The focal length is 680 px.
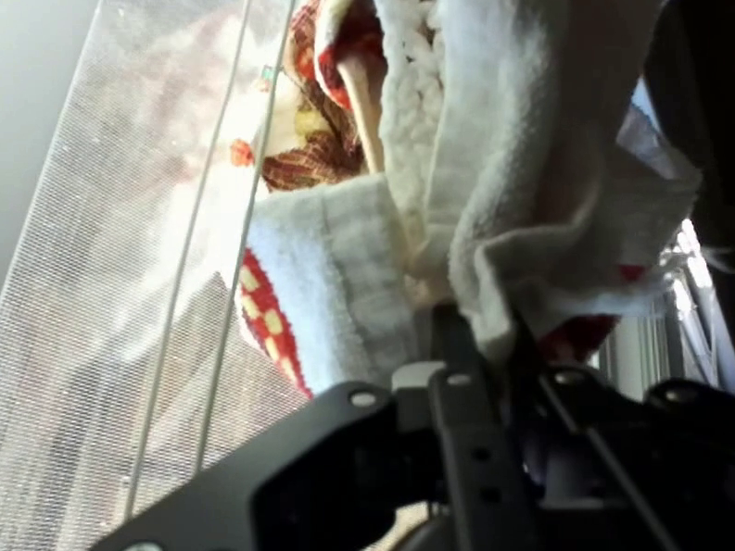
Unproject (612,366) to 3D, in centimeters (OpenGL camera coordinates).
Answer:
(27.8, -10.3, -77.8)

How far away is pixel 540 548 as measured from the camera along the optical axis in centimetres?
7.8

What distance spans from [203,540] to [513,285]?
9.4 centimetres

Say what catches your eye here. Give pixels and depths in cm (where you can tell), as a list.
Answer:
- window screen [57,329]
- towel [538,88]: 15.0 cm

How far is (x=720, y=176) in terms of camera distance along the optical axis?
211.8 cm

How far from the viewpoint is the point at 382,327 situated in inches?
6.27

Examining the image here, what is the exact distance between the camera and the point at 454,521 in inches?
3.33

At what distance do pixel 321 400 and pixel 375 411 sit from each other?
0.034ft

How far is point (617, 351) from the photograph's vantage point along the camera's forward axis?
2.581 feet

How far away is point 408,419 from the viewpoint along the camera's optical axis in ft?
0.407

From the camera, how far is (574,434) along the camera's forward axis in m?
0.112

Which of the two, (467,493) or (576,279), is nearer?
(467,493)

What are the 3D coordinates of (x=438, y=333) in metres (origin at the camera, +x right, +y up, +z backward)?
(0.016, -0.013, -0.156)

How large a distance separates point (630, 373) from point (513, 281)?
67.6 centimetres

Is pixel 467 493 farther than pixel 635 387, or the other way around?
pixel 635 387

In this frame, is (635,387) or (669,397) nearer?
(669,397)

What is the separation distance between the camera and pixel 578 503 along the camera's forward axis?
0.099m

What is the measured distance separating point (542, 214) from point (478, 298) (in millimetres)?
26
